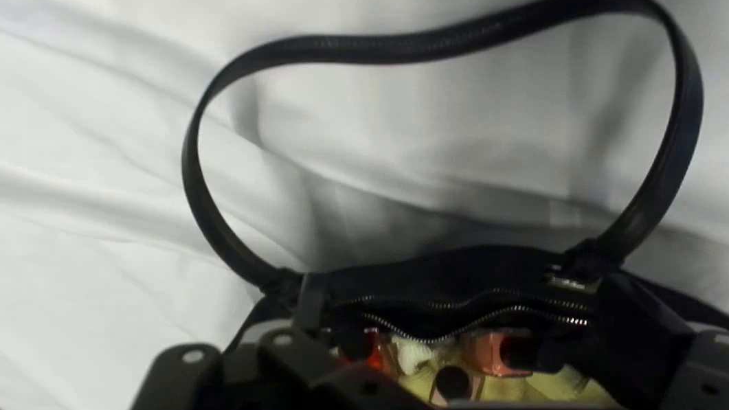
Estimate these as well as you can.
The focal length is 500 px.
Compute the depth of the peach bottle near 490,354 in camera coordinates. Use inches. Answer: approx. 11.0 inches
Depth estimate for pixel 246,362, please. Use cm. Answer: approx. 11.4 centimeters
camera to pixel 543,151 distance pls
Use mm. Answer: approx. 265 millimeters
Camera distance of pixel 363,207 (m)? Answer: approx. 0.307 meters
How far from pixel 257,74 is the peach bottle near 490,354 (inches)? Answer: approx. 7.9 inches
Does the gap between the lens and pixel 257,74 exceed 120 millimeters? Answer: yep
